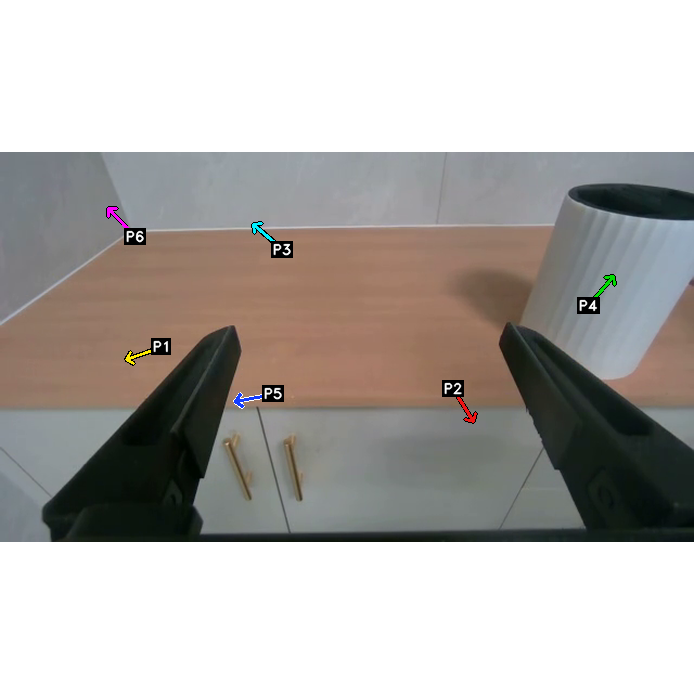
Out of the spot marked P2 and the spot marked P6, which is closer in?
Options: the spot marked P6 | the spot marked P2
the spot marked P2
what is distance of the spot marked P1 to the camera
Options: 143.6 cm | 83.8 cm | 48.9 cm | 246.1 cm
48.9 cm
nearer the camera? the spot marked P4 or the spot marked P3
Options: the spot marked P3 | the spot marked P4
the spot marked P4
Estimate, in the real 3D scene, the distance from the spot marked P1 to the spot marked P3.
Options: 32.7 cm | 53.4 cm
53.4 cm
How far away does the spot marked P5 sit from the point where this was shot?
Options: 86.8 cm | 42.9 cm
42.9 cm
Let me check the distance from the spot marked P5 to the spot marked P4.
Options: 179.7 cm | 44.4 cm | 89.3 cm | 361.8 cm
44.4 cm
